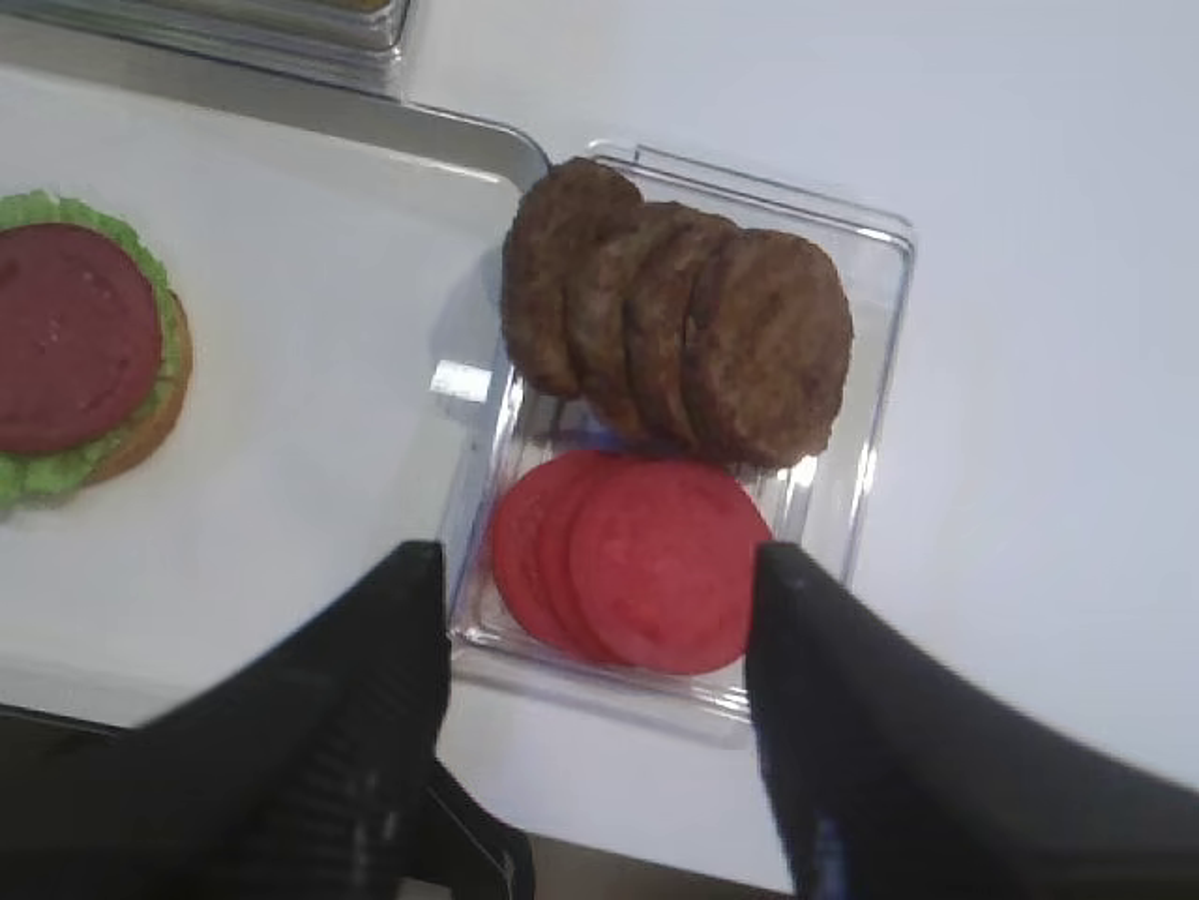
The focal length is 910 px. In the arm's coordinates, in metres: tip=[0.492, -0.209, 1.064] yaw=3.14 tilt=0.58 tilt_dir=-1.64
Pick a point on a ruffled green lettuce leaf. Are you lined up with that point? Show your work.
Ruffled green lettuce leaf: at (27, 477)
Where the gripper would land: (574, 608)
Offset right in the picture ≈ -0.191 m
Offset up in the picture ≈ 0.046 m
Picture right, in the arm's axes = (cos(yaw), sin(yaw)) = (cos(3.14), sin(3.14)) = (-1.000, 0.002)
Picture up, in the arm's axes = (-sin(yaw), cos(yaw)) = (-0.002, -1.000)
Move = offset right × picture right + offset up × picture up = -0.191 × (-1.000, 0.002) + 0.046 × (-0.002, -1.000) = (0.191, -0.046) m
New position = tip + move = (0.492, -0.209) + (0.191, -0.046) = (0.683, -0.255) m
Distance to move = √(0.191² + (-0.046)²) = 0.196 m
Lined up (within 0.02 m)? 0.196 ≥ 0.02, so no
